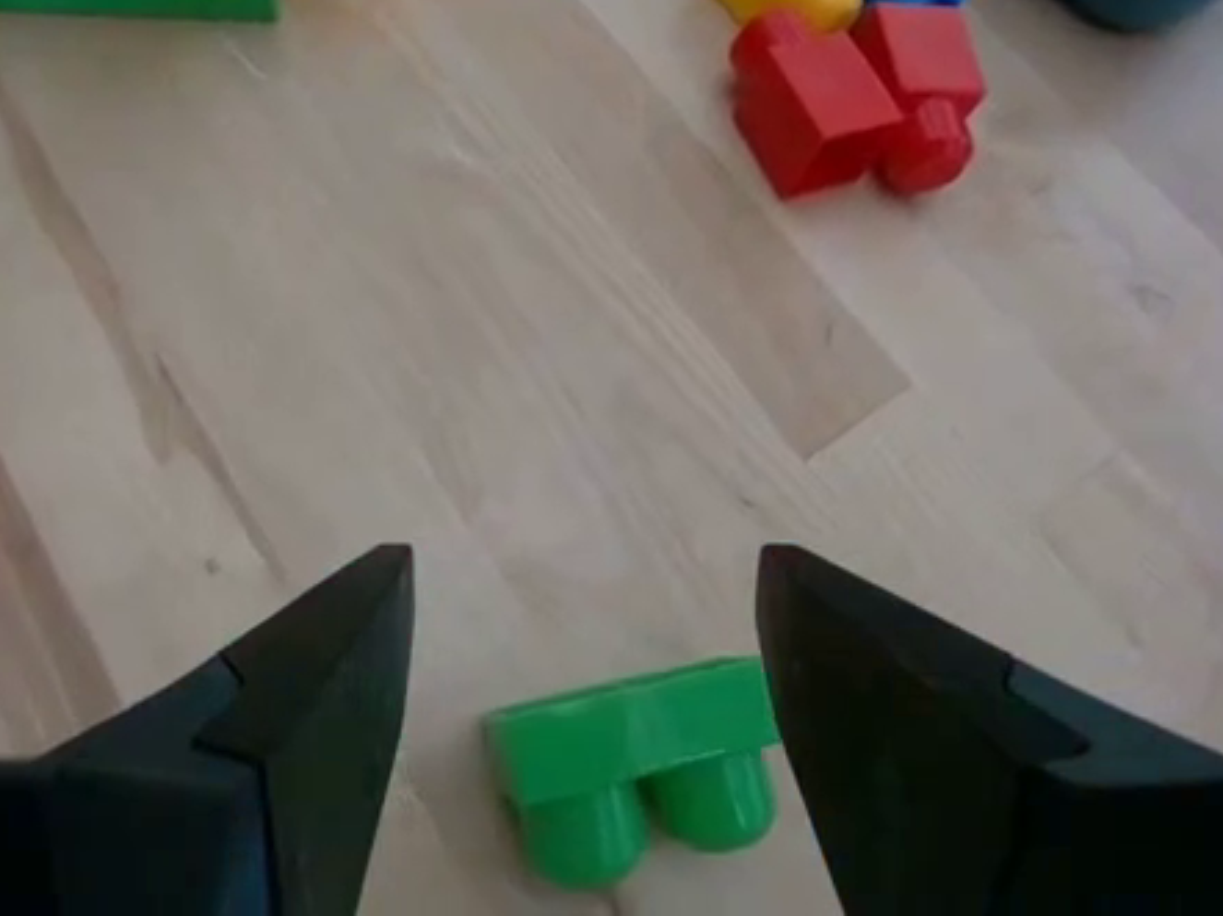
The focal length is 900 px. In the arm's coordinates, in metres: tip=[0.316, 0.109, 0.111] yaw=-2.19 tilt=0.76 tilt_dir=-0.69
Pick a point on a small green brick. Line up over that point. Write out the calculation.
Small green brick: at (635, 762)
Where the gripper would land: (511, 689)
Error right in the picture ≈ 0.024 m
Error up in the picture ≈ -0.018 m
Picture right, in the arm's axes = (cos(yaw), sin(yaw)) = (cos(-2.19), sin(-2.19)) = (-0.580, -0.814)
Picture up, in the arm's axes = (-sin(yaw), cos(yaw)) = (0.814, -0.580)
Move = error right * picture right + error up * picture up = 0.024 * (-0.580, -0.814) + (-0.018) * (0.814, -0.580) = (-0.029, -0.009) m
Goal = tip + move = (0.316, 0.109) + (-0.029, -0.009) = (0.287, 0.100) m
Length of the move = sqrt((-0.029)^2 + (-0.009)^2) = 0.030 m
Lined up before moving (within 0.02 m)? 0.030 >= 0.02, so no
